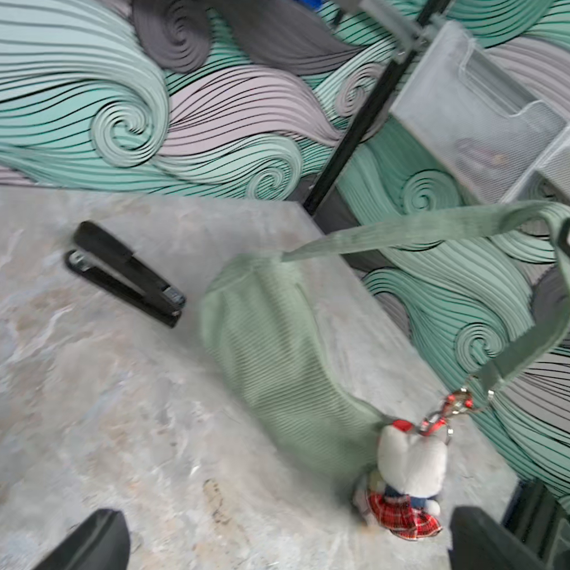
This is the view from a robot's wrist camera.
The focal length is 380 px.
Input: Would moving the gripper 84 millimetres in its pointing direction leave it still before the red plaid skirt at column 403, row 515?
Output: Yes
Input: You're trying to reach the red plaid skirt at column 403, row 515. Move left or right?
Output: right
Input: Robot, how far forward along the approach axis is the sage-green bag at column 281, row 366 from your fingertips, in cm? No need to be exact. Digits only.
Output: 28
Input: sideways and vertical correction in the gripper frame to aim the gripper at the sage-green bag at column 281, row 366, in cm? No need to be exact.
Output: left 1, down 15
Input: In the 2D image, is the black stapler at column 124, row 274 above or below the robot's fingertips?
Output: Above
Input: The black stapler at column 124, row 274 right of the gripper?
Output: No
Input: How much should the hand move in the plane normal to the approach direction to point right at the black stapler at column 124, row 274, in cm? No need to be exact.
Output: left 20, down 8
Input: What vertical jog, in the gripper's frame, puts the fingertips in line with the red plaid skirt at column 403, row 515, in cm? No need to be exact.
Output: down 25
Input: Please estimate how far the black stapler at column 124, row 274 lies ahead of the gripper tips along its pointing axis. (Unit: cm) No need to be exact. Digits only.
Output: 36
